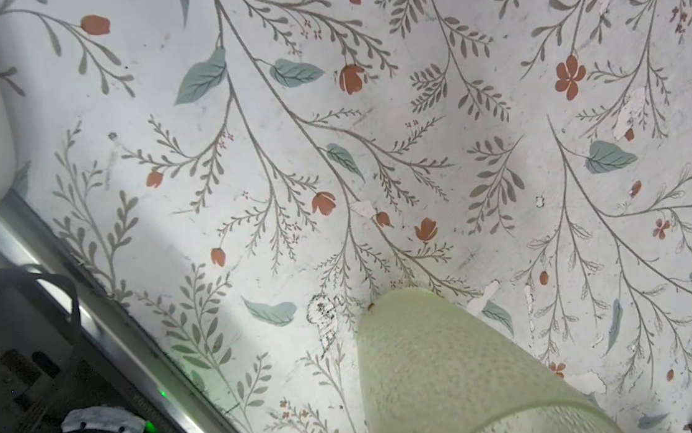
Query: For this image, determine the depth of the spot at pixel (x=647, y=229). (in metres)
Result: I'd estimate 0.248 metres.
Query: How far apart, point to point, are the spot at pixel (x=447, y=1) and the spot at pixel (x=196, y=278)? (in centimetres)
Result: About 17.4 centimetres.
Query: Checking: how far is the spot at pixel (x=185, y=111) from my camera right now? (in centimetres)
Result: It's 19.0 centimetres away.
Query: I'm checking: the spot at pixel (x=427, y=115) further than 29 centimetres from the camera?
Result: No.
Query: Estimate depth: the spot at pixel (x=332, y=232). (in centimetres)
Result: 21.3 centimetres.
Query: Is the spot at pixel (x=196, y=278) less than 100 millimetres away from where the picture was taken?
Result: No.
